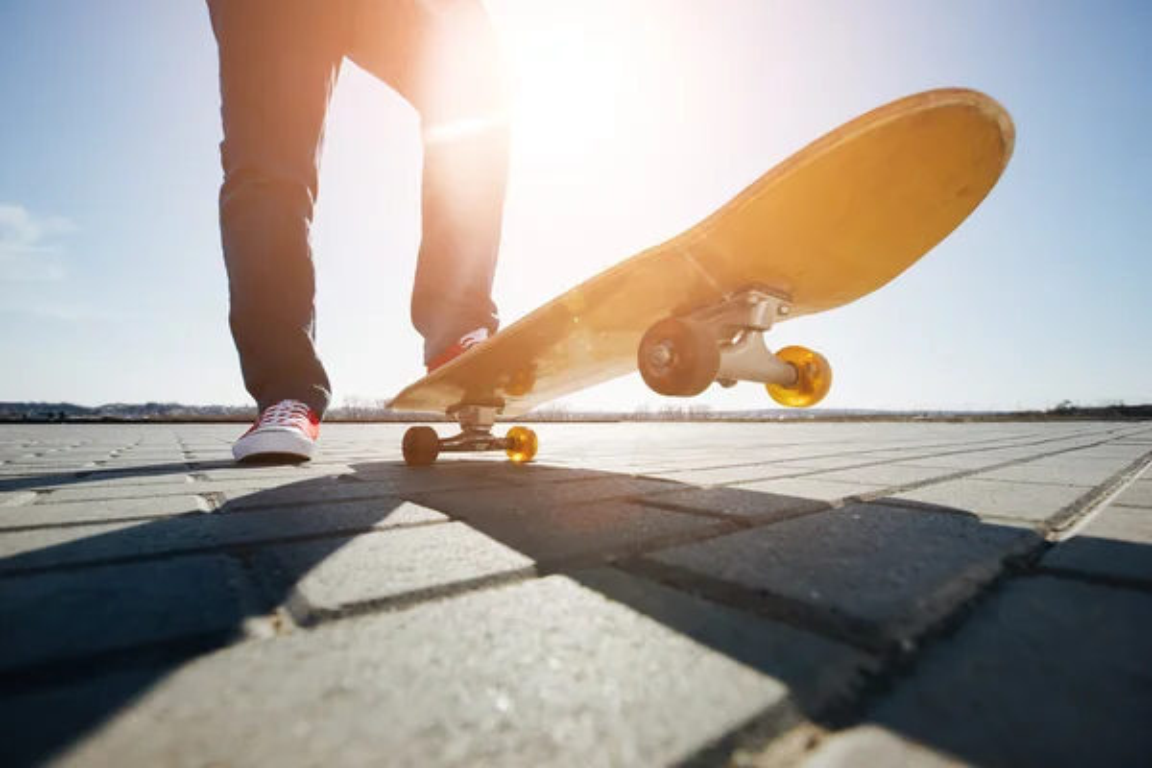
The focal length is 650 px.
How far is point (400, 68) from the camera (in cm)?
80.5
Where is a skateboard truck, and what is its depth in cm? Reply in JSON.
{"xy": [730, 352], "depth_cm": 54.7}
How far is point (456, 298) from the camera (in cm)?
80.2
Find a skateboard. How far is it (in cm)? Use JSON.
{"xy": [734, 279], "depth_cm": 56.2}
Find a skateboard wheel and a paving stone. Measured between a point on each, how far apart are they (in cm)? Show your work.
Skateboard wheel: at (678, 358), depth ≈ 49.7 cm
Paving stone: at (857, 567), depth ≈ 27.7 cm
Difference across the image ≈ 10.7 cm
Depth difference = 49.7 − 27.7 = 22.0 cm
Total distance = √(difference across the image² + depth difference²) = √(10.7² + 22.0²) = 24.5 cm
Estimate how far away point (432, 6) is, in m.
0.770
